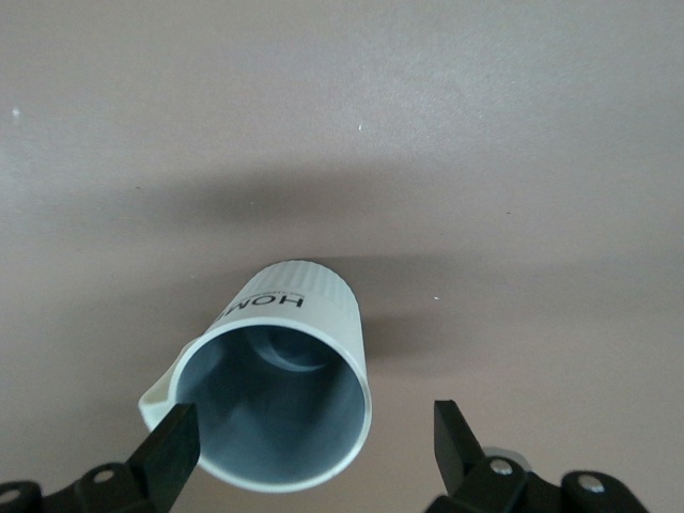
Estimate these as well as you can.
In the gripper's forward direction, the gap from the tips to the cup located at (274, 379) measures 84 millimetres.
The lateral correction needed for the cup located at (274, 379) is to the left.
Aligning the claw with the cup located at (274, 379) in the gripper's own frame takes 31 millimetres to the left and 24 millimetres down.
